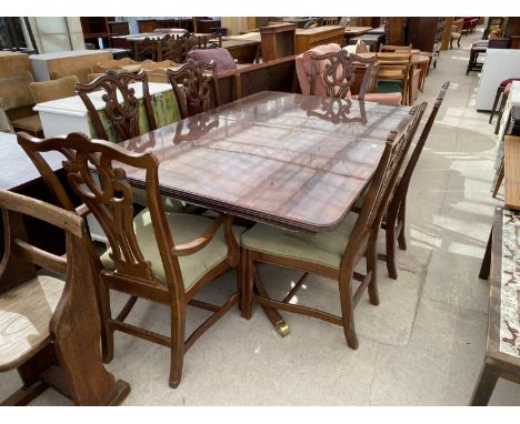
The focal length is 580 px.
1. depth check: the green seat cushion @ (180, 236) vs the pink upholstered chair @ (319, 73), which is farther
the pink upholstered chair
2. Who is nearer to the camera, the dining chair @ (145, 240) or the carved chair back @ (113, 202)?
the carved chair back
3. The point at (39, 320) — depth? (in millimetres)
about 1800 mm
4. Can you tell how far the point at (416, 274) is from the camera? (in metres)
about 2.664 m
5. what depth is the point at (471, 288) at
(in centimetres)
about 255.7 cm
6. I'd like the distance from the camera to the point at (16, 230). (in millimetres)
about 1880 mm
